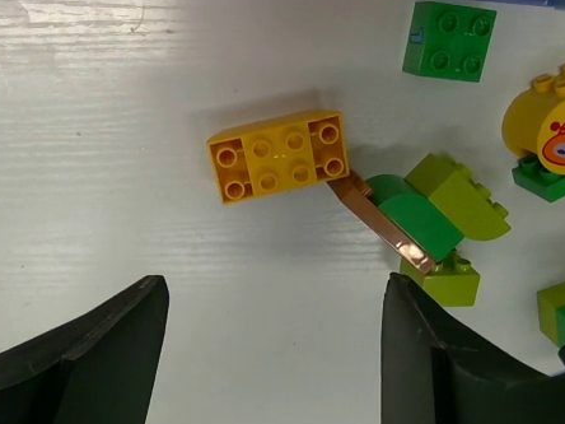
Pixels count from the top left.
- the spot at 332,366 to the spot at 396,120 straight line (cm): 15.4
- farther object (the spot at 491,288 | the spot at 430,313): spot at 491,288
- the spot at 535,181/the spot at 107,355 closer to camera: spot at 107,355
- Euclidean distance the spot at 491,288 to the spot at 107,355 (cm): 26.2
